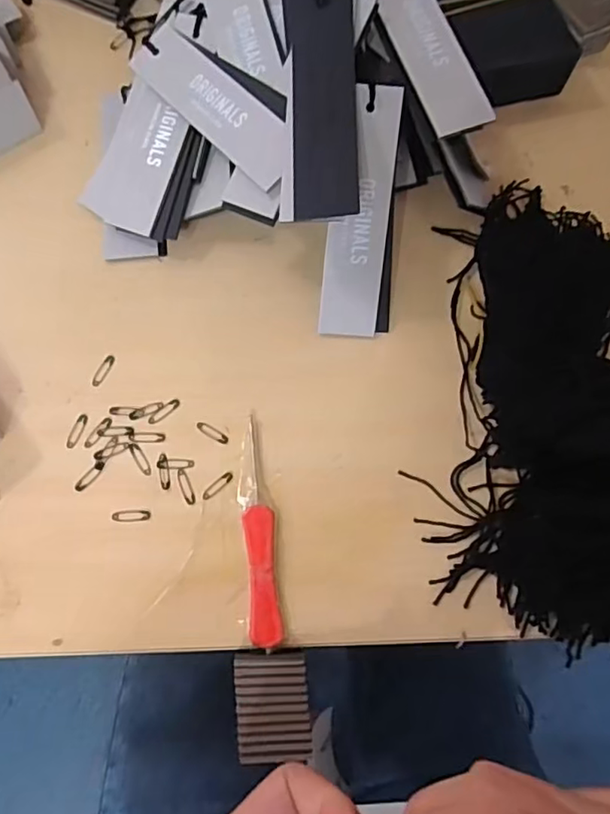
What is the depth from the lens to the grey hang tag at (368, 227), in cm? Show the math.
Edge pixels: (375, 86), (349, 336)
Physical size parallel to the image plane ≈ 13.4 cm
Size in pixels = √((375 - 349)² + (336 - 86)²) = 251 px
Focal length ≈ 580 px
Depth = focal length · physical size / size in pixels = 580 · 13.4 / 251 = 31.0 cm
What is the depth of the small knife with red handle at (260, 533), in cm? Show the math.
Edge pixels: (249, 414), (267, 650)
Physical size parallel to the image plane ≈ 11.8 cm
Size in pixels = √((267 - 249)² + (650 - 414)²) = 237 px
Depth = focal length · physical size / size in pixels = 580 · 11.8 / 237 = 28.9 cm
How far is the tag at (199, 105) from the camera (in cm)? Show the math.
Edge pixels: (141, 47), (282, 176)
Physical size parallel to the image plane ≈ 10.2 cm
Size in pixels = √((282 - 141)² + (176 - 47)²) = 191 px
Depth = focal length · physical size / size in pixels = 580 · 10.2 / 191 = 31.0 cm
